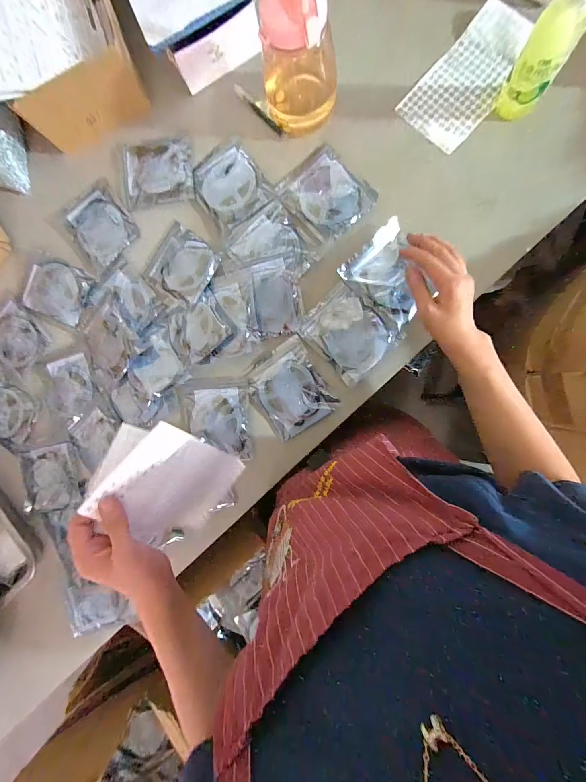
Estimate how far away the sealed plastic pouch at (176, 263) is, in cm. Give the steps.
Opposite edges: (199, 237), (164, 292)
Actual size across the line of sight: about 11.9 cm
Size in the image = sqrt((199 - 164)^2 + (292 - 237)^2) = 65 px
Focal length: about 310 px
Distance from the camera = focal length * actual size / size in the image = 310 * 11.9 / 65 = 56.8 cm
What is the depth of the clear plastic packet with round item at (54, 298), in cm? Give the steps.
Opposite edges: (27, 277), (89, 304)
Actual size across the line of sight: about 13.4 cm
Size in the image = sqrt((89 - 27)^2 + (304 - 277)^2) = 68 px
Distance from the camera = focal length * actual size / size in the image = 310 * 13.4 / 68 = 61.1 cm
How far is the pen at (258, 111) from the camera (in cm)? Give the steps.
Opposite edges: (235, 85), (283, 133)
Actual size across the line of sight: about 12.5 cm
Size in the image = sqrt((283 - 235)^2 + (133 - 85)^2) = 68 px
Distance from the camera = focal length * actual size / size in the image = 310 * 12.5 / 68 = 57.0 cm
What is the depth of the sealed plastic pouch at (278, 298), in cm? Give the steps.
Opposite edges: (275, 259), (275, 337)
Actual size across the line of sight: about 13.7 cm
Size in the image = 337 - 259 = 78 px
Distance from the camera = focal length * actual size / size in the image = 310 * 13.7 / 78 = 54.4 cm
